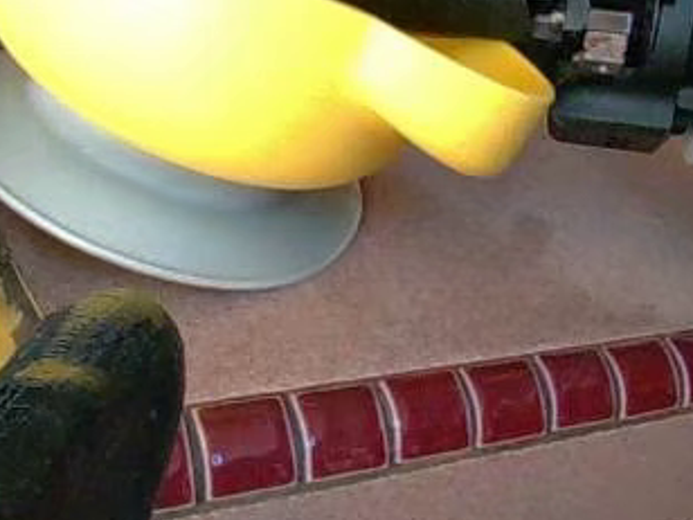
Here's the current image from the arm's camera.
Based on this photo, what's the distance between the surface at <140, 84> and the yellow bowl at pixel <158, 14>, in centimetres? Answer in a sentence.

The segment joining the surface at <140, 84> and the yellow bowl at pixel <158, 14> has a length of 1.5 cm.

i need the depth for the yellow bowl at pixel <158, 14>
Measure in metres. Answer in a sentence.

The yellow bowl at pixel <158, 14> sits 0.156 m from the camera.

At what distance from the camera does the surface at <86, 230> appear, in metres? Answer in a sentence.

The z-distance from the camera to the surface at <86, 230> is 0.191 m.

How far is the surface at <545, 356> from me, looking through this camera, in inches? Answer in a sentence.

Seen from the camera, the surface at <545, 356> lies at a depth of 7.8 in.

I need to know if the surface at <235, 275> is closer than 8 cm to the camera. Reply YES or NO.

NO

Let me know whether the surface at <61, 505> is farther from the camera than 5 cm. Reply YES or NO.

YES

